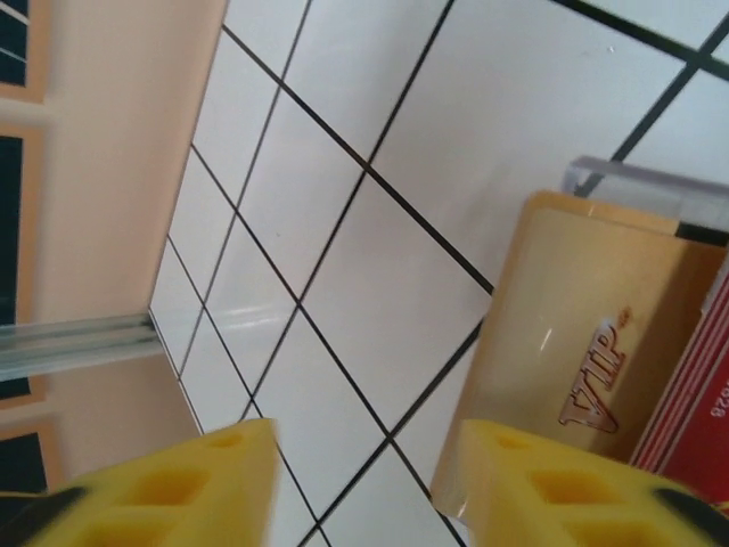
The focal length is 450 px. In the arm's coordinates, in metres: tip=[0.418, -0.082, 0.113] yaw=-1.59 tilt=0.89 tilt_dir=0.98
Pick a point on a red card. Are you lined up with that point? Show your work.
Red card: at (695, 399)
Going straight down, the gripper lands at: (458, 406)
Offset right in the image: about 0.048 m
Offset up in the image: about 0.010 m
Image right, in the arm's axes = (cos(yaw), sin(yaw)) = (cos(-1.59), sin(-1.59)) = (-0.019, -1.000)
Image up, in the arm's axes = (-sin(yaw), cos(yaw)) = (1.000, -0.019)
Move = offset right * image right + offset up * image up = 0.048 * (-0.019, -1.000) + 0.010 * (1.000, -0.019) = (0.009, -0.048) m
Target = tip + move = (0.418, -0.082) + (0.009, -0.048) = (0.427, -0.130) m
Length of the move = sqrt(0.009^2 + (-0.048)^2) = 0.049 m
Lined up (within 0.02 m)? 0.049 >= 0.02, so no
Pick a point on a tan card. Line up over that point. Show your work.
Tan card: at (570, 353)
Going straight down, the gripper lands at: (458, 406)
Offset right in the image: about 0.025 m
Offset up in the image: about 0.016 m
Image right, in the arm's axes = (cos(yaw), sin(yaw)) = (cos(-1.59), sin(-1.59)) = (-0.019, -1.000)
Image up, in the arm's axes = (-sin(yaw), cos(yaw)) = (1.000, -0.019)
Move = offset right * image right + offset up * image up = 0.025 * (-0.019, -1.000) + 0.016 * (1.000, -0.019) = (0.016, -0.025) m
Target = tip + move = (0.418, -0.082) + (0.016, -0.025) = (0.434, -0.107) m
Length of the move = sqrt(0.016^2 + (-0.025)^2) = 0.030 m
Lined up already (within 0.02 m)? 0.030 >= 0.02, so no
